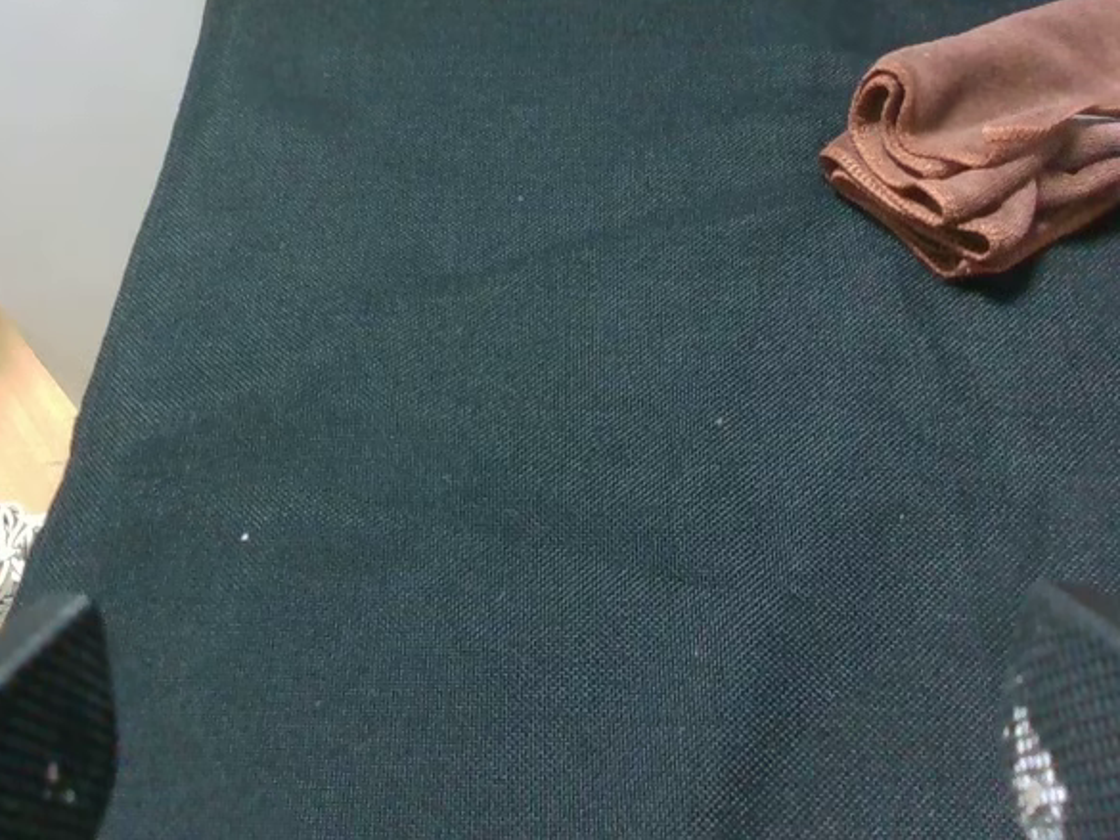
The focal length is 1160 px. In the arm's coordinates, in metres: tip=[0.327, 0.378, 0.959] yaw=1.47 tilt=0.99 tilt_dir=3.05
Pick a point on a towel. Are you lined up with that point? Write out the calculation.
Towel: pixel (979, 154)
Where the gripper would land if lowered vertically: below the picture
Offset right in the picture ~ 0.156 m
Offset up in the picture ~ 0.252 m
Picture right, in the arm's axes = (cos(yaw), sin(yaw)) = (cos(1.47), sin(1.47)) = (0.101, 0.995)
Picture up, in the arm's axes = (-sin(yaw), cos(yaw)) = (-0.995, 0.101)
Move = offset right * picture right + offset up * picture up = 0.156 * (0.101, 0.995) + 0.252 * (-0.995, 0.101) = (-0.235, 0.181) m
Goal = tip + move = (0.327, 0.378) + (-0.235, 0.181) = (0.092, 0.559) m
Distance to move = sqrt((-0.235)**2 + 0.181**2) = 0.297 m
Lined up (within 0.02 m)? 0.297 >= 0.02, so no
